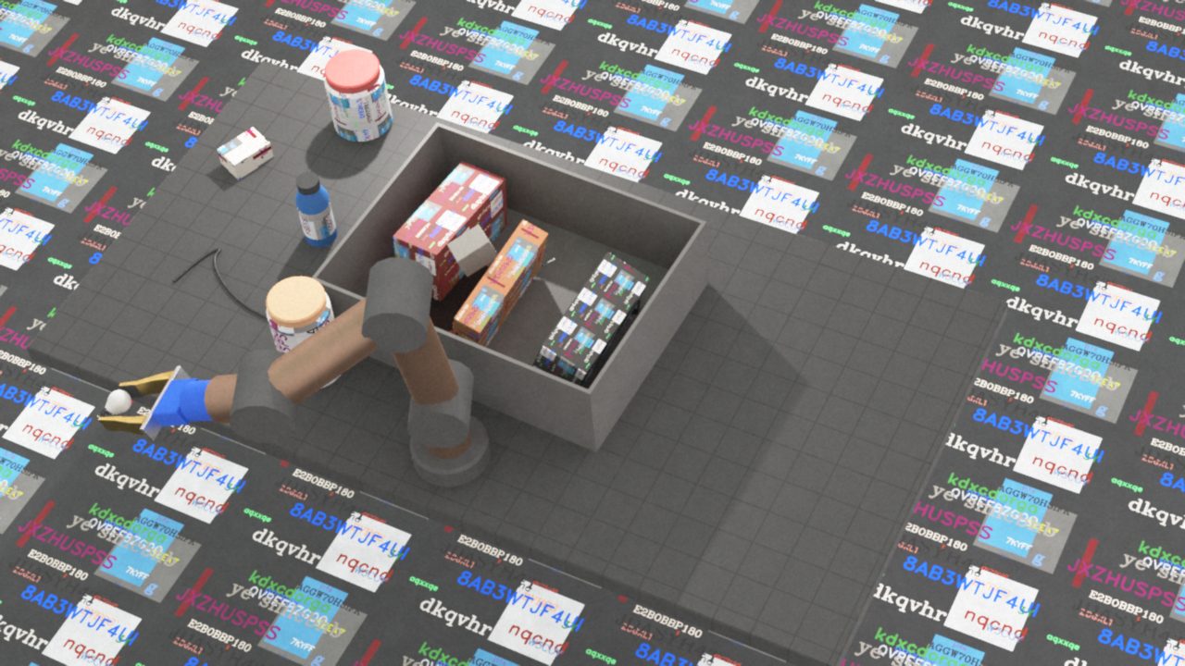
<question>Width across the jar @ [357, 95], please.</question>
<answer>0.08m</answer>
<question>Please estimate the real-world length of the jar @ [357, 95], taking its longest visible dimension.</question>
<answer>0.13m</answer>
